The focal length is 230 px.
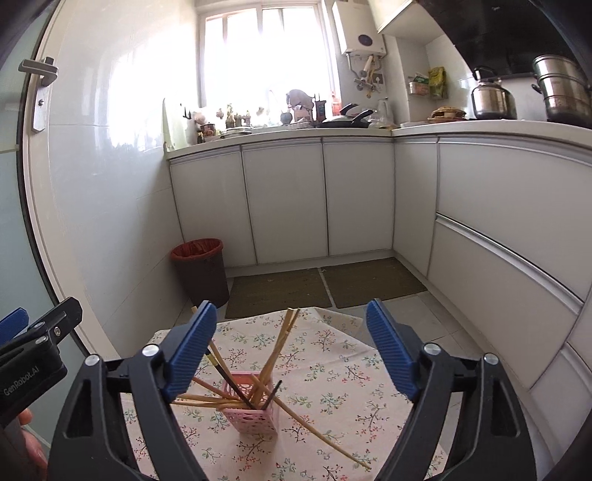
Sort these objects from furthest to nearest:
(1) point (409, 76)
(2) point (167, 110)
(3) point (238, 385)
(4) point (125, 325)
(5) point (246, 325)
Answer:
(1) point (409, 76), (2) point (167, 110), (4) point (125, 325), (5) point (246, 325), (3) point (238, 385)

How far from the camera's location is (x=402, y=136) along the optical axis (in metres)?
0.95

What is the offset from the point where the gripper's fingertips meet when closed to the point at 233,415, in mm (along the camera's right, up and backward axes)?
(-84, -205, -120)

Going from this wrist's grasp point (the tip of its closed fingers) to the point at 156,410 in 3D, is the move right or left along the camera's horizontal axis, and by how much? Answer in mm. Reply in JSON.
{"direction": "left", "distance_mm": 41}

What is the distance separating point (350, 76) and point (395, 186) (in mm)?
981

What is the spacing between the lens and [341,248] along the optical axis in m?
1.27

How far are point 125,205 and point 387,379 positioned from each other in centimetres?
93.9

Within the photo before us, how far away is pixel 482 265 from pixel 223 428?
84.2 cm

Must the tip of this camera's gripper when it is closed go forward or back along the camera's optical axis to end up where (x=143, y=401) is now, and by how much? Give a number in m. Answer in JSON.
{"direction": "back", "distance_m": 0.083}

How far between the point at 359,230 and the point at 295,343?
894 millimetres

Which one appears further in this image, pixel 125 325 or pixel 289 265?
pixel 289 265

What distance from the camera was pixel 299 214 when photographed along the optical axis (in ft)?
3.84

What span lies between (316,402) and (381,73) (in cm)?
199.2

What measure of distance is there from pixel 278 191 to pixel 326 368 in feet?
2.92

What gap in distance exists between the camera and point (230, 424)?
0.29 metres

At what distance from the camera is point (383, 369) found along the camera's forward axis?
1.243 ft

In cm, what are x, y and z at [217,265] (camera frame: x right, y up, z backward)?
(-34.1, -9.4, -99.8)

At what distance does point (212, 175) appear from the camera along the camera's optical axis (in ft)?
3.47

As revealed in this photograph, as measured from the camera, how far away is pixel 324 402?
1.085ft

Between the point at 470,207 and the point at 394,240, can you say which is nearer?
the point at 470,207

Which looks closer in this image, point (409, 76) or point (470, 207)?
point (470, 207)

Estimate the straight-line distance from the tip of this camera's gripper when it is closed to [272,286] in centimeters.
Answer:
108.2

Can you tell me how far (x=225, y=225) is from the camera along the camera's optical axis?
116.5 cm

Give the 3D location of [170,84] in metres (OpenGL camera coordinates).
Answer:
(-0.698, 0.915, -0.926)

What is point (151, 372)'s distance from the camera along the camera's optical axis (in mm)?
58

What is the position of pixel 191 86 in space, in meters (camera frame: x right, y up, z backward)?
(-0.736, 1.156, -1.248)

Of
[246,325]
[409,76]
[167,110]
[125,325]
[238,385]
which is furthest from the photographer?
[409,76]
